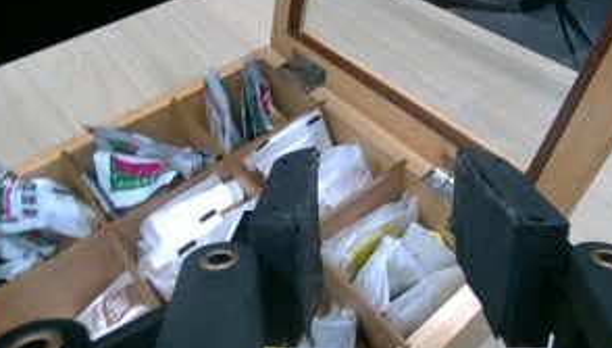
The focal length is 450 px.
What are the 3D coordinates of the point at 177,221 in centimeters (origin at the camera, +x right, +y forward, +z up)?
(-6.6, 24.4, -2.5)

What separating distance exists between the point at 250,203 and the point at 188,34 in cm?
31.5

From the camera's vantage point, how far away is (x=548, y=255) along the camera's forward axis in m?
0.064

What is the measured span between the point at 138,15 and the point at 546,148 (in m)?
0.486

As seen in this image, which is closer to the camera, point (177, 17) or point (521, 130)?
point (521, 130)

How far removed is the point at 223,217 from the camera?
247mm

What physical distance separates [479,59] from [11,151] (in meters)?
0.379

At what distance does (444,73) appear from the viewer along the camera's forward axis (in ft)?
0.747

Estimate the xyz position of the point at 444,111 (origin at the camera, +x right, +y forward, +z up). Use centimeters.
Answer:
(7.4, 23.4, 3.3)

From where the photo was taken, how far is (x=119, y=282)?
252 mm

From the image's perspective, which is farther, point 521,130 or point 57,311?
point 57,311

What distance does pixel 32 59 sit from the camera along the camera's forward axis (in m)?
0.489

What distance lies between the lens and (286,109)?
0.322m

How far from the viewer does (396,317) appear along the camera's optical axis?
0.638ft

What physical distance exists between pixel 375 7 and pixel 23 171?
21.8 centimetres

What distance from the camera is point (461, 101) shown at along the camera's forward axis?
22.4cm

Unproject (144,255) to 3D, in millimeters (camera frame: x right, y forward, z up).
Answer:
(-83, 245, -42)

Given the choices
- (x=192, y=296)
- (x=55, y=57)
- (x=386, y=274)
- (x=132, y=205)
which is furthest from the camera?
(x=55, y=57)

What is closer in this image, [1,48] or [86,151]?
[86,151]

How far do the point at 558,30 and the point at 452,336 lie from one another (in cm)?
13.2

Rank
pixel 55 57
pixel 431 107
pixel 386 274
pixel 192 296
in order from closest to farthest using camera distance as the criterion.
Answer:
1. pixel 192 296
2. pixel 386 274
3. pixel 431 107
4. pixel 55 57

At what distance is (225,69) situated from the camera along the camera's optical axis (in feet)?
1.025

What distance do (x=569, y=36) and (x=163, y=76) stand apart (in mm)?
371
